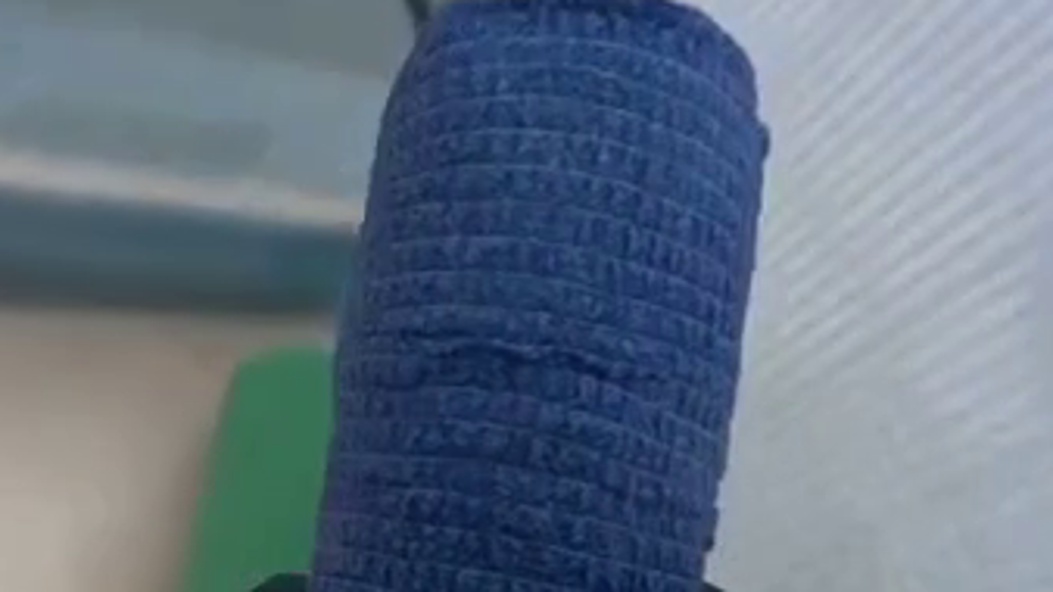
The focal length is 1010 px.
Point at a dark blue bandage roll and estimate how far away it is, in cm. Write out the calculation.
Location: (537, 356)
Edges: (328, 473), (710, 525)
Size in the image = sqrt((710 - 328)**2 + (525 - 473)**2) = 386 px
Actual size ~ 3.6 cm
Distance = focal length * actual size / size in the image = 1010 * 3.6 / 386 = 9.4 cm
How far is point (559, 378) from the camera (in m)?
0.09
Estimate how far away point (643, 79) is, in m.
0.09
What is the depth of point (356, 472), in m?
0.10
